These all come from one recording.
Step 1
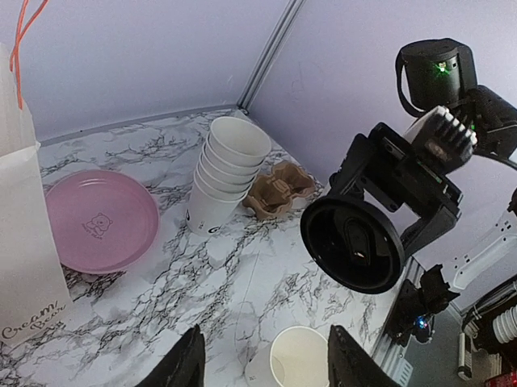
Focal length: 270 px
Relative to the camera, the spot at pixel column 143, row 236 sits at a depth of 40 cm.
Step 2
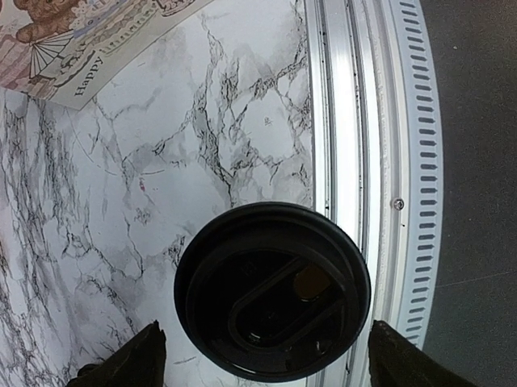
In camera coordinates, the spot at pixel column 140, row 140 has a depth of 22 cm.
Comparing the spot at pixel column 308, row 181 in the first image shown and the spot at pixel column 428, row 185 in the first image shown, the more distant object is the spot at pixel column 308, row 181 in the first image shown.
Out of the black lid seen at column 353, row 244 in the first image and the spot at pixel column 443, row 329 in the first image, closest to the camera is the black lid seen at column 353, row 244 in the first image.
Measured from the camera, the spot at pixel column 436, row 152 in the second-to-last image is 16 cm away.
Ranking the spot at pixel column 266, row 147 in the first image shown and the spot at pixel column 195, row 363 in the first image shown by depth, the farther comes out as the spot at pixel column 266, row 147 in the first image shown.
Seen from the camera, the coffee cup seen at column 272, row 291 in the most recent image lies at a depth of 10 cm.
